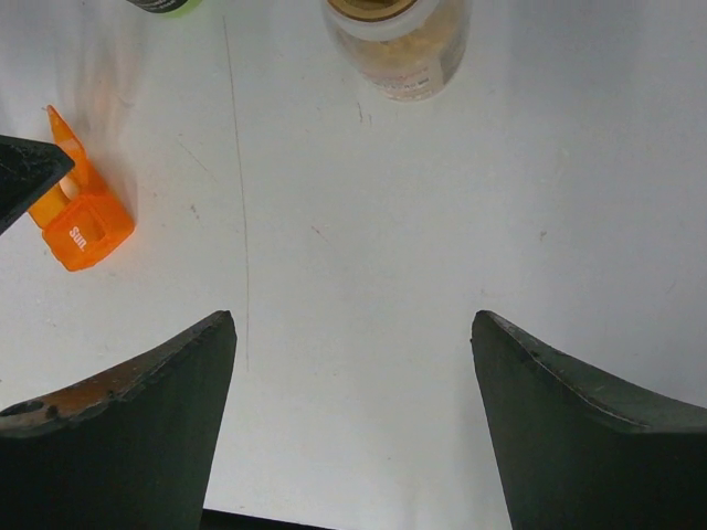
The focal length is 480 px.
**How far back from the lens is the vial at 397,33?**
14.4 cm

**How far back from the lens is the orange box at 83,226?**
25.6 cm

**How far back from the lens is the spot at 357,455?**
26.5 cm

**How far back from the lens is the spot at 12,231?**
29.5 cm

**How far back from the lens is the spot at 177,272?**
27.3 cm

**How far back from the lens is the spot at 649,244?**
21.4 cm

